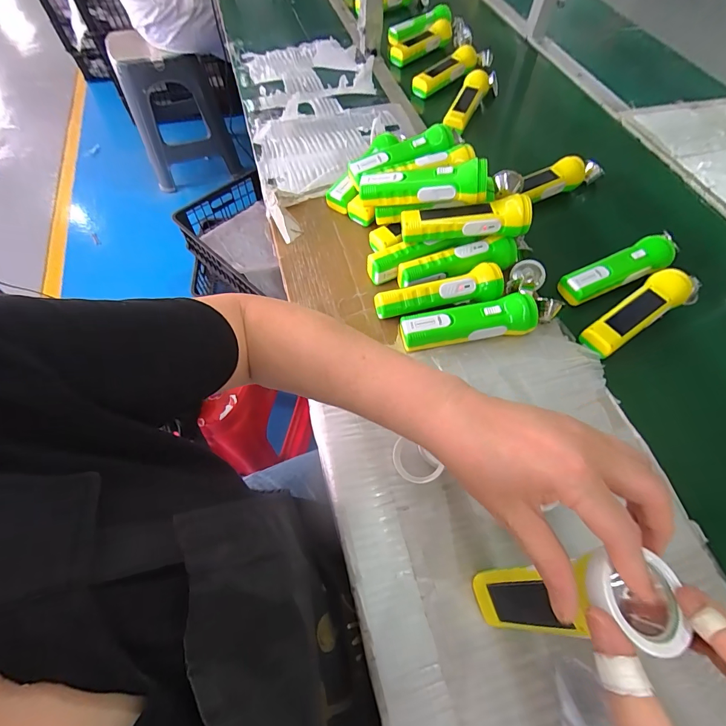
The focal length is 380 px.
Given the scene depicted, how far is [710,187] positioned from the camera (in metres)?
0.571

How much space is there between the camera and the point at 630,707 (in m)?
0.185

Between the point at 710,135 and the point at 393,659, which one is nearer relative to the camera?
the point at 393,659

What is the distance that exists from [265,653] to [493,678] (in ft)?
0.735

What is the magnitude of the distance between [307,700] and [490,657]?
18.4 centimetres

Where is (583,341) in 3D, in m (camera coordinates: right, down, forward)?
(0.272, -0.027, 0.464)

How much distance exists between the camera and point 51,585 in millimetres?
138

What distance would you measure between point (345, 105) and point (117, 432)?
0.729 metres

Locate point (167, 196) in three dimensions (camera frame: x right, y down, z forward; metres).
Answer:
(-0.781, -0.665, 1.497)

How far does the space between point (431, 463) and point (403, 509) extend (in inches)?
2.17

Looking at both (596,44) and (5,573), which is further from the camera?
(596,44)

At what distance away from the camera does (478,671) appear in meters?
0.315

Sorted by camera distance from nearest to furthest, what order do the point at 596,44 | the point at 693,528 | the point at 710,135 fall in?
1. the point at 693,528
2. the point at 710,135
3. the point at 596,44

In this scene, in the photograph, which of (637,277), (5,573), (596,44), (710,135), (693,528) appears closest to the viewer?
(5,573)

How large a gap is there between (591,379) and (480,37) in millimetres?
1045

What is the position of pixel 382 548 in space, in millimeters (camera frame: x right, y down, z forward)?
(19, 178, 360)

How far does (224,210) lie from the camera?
1290 mm

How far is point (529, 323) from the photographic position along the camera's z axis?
1.447 feet

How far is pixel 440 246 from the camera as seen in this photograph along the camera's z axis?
1.647 ft

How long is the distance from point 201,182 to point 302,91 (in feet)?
3.267

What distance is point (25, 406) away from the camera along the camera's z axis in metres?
0.164

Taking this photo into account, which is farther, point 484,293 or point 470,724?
point 484,293

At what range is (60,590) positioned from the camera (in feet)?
0.458
